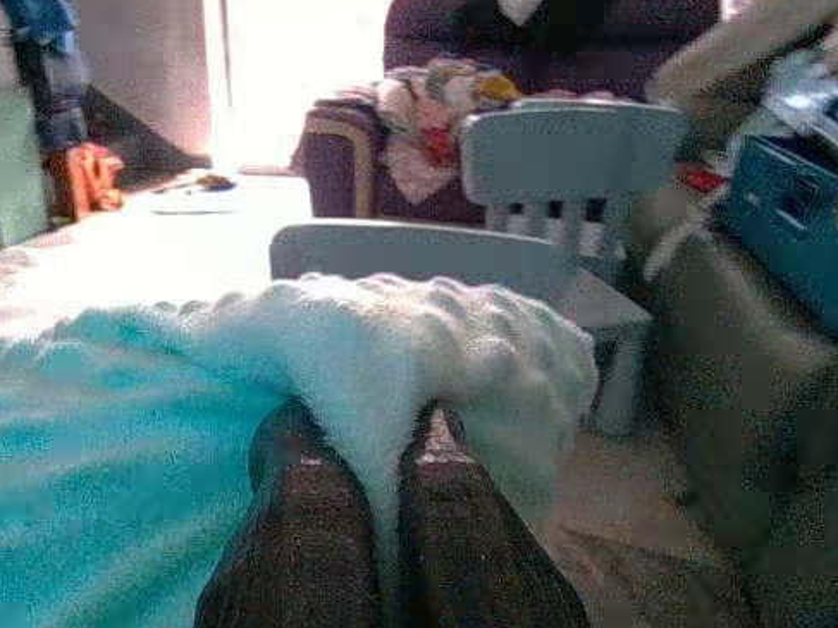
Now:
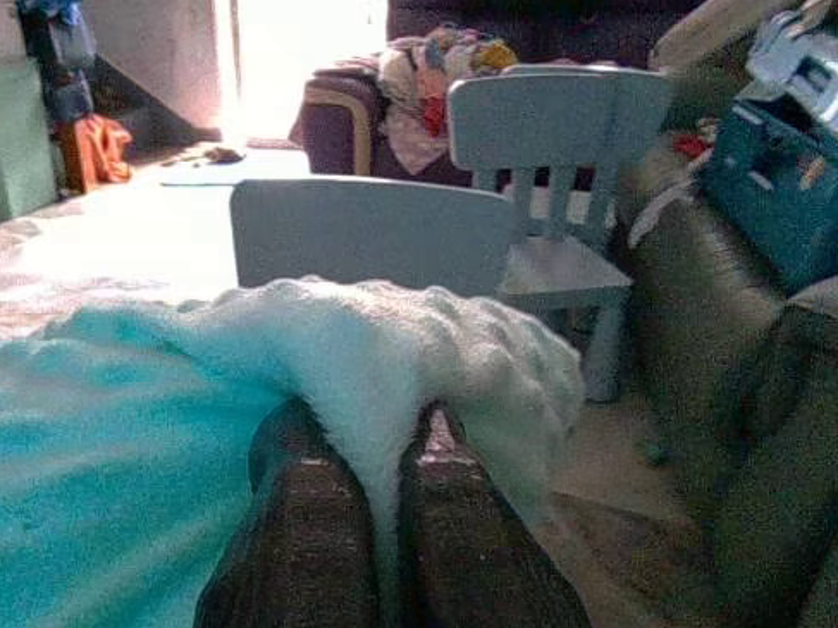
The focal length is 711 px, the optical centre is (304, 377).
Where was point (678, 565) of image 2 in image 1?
[716, 609]
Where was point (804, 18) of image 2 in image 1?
[826, 58]
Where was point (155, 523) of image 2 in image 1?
moved
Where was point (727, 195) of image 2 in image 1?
[750, 232]
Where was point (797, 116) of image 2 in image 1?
[825, 155]
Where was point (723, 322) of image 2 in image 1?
[759, 363]
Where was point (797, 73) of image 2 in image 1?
[826, 113]
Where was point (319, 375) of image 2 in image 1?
moved
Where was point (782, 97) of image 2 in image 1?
[809, 136]
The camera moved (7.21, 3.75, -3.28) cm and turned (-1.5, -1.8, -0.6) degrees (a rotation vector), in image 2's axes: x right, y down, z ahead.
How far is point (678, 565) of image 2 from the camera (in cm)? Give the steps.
Same point in image 1: (716, 609)
Lens distortion: small
Without the rotation = (716, 609) rotated by (1.5, 1.8, 0.6) degrees = (740, 597)
Disparity in x = 740 − 678 = 62 px
Pixels from centre = 740 − 304 = 436 px
Depth = (focal length × move right − pixels from centre × move ahead) ÷ disparity = (711 × 7.21 − 436 × (-3.28)) ÷ 62 = (5126.31 − (-1430.08)) ÷ 62 = 6556.39 ÷ 62 = 105.7 cm
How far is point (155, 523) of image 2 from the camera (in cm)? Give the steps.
Same point in image 1: it moved, so can't triangulate
Estimated depth ≈ 10.0 cm
